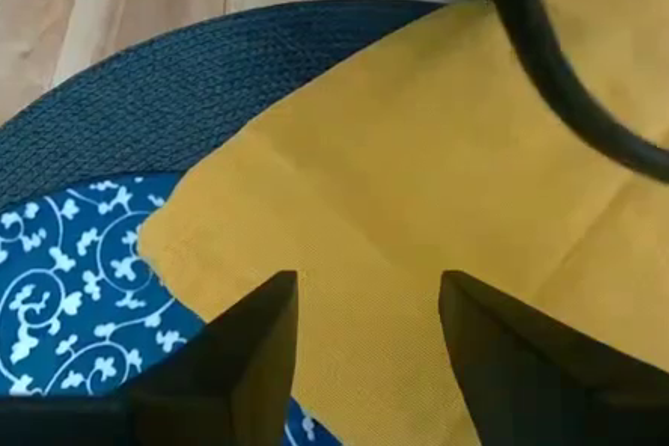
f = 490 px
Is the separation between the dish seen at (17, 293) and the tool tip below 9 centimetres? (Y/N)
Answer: N
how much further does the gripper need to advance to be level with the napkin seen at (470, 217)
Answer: Looks like 2.3 inches.
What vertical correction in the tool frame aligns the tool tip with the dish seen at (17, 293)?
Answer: You'd move 1.2 inches down.
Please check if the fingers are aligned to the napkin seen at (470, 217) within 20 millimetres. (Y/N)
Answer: N
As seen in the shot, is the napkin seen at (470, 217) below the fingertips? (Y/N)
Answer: N.
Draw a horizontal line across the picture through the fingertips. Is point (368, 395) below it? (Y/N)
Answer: Y.
